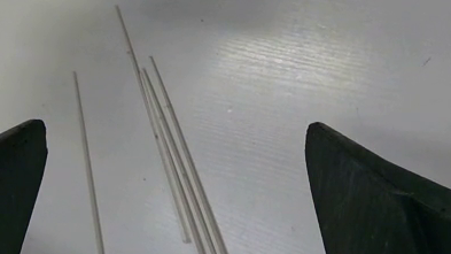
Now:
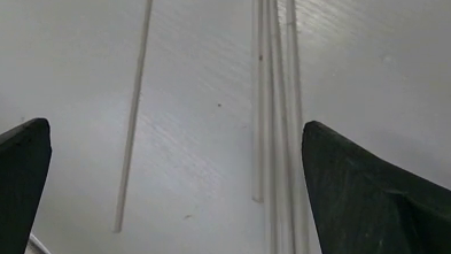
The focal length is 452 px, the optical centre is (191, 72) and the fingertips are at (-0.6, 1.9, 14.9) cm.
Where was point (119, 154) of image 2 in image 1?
[94, 239]
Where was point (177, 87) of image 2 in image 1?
[115, 176]
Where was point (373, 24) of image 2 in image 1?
[215, 89]
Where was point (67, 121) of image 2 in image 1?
[51, 223]
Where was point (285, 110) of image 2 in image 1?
[184, 168]
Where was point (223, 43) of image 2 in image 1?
[132, 134]
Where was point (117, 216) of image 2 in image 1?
out of view
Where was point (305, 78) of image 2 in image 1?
[188, 140]
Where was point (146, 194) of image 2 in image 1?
out of view
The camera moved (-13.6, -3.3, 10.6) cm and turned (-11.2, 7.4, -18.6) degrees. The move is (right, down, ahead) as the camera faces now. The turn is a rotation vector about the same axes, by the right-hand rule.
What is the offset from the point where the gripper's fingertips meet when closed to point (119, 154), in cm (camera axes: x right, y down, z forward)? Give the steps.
In image 1: (94, 239)
Lens distortion: small
With the camera's turn undone = (94, 239) rotated by (11.2, -7.4, 18.6) degrees = (3, 102)
Parallax in x = 3 - 119 = -116 px
Pixels from centre = 3 - 191 = -188 px
Depth = (focal length × move right - pixels from centre × move ahead) / parallax = (452 × (-13.6) - (-188) × 10.6) / (-116) = (-6147.2 - (-1992.8)) / (-116) = -4154.4 / (-116) = 35.8 cm
Right of the camera = (x - centre x) × depth / focal length = (119 - 191) × 35.8 / 452 = -5.7 cm
Down from the camera = (y - centre y) × depth / focal length = (154 - 72) × 35.8 / 452 = 6.5 cm
From the fingertips = (right, down, depth) - fingertips = (-5.7, 6.5, 35.8) - (-0.6, 1.9, 14.9) = (-5.1, 4.6, 20.9) cm
Between the fingers? no
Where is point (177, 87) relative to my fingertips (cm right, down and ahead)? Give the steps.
In image 1: (115, 176)
Lens distortion: small
With the camera's turn undone = (115, 176) rotated by (11.2, -7.4, 18.6) degrees = (41, 50)
Parallax in x = 41 - 177 = -136 px
Pixels from centre = 41 - 191 = -150 px
Depth = (focal length × move right - pixels from centre × move ahead) / parallax = (452 × (-13.6) - (-150) × 10.6) / (-136) = (-6147.2 - (-1590)) / (-136) = -4557.2 / (-136) = 33.5 cm
Right of the camera = (x - centre x) × depth / focal length = (177 - 191) × 33.5 / 452 = -1.0 cm
Down from the camera = (y - centre y) × depth / focal length = (87 - 72) × 33.5 / 452 = 1.1 cm
From the fingertips = (right, down, depth) - fingertips = (-1.0, 1.1, 33.5) - (-0.6, 1.9, 14.9) = (-0.4, -0.8, 18.6) cm
Between the fingers? no
